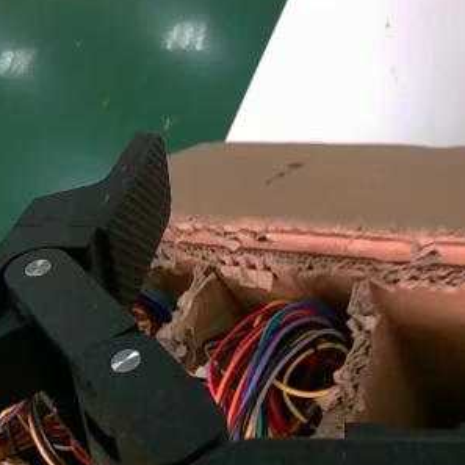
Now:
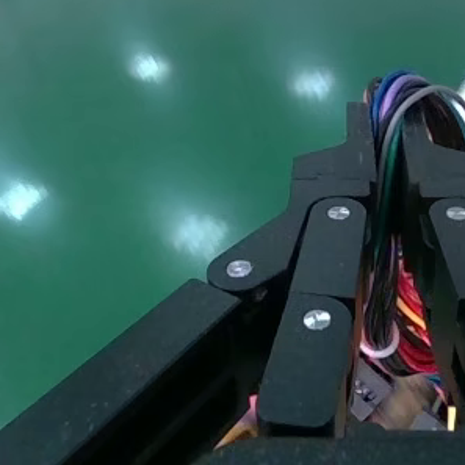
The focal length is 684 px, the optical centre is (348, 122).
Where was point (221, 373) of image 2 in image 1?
on the gripper
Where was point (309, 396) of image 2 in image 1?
on the gripper
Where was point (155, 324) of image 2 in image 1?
on the gripper
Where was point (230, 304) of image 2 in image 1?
on the gripper
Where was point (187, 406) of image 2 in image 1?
on the gripper
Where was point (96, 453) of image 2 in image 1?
on the gripper
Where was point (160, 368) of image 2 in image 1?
on the gripper
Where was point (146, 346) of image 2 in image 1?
on the gripper
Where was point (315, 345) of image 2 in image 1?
on the gripper
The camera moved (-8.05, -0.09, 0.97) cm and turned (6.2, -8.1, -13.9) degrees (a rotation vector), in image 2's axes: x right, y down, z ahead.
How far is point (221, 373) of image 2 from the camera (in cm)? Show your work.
Same point in image 1: it moves with the camera, so can't triangulate
Depth by eye ≈ 9.7 cm
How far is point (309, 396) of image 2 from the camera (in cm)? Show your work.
Same point in image 1: it moves with the camera, so can't triangulate
Depth by eye ≈ 8.1 cm
